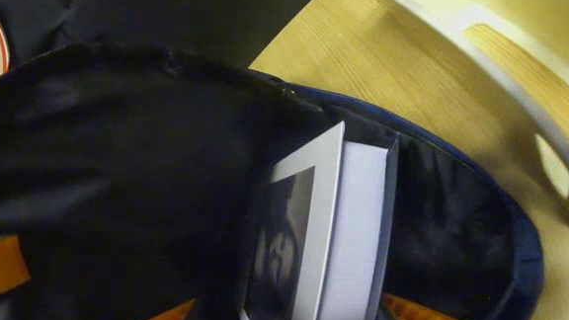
Q: Depth ordering question: the spot at pixel column 189, row 29 in front of the spot at pixel column 474, row 25 relative to the camera?
A: nope
Q: In this picture, how far from the camera is the spot at pixel column 41, row 42?
A: 297 millimeters
Q: Looking at this photo, what's the depth of the spot at pixel column 202, row 11?
A: 373 millimeters
Q: Range to the spot at pixel column 514, row 12?
A: 189 millimeters
Q: Can you tell how far the spot at pixel column 423, row 91 is from the camera?
A: 266 millimeters
Q: What's the distance to the spot at pixel column 479, row 55 from the camera position?
A: 89 millimeters
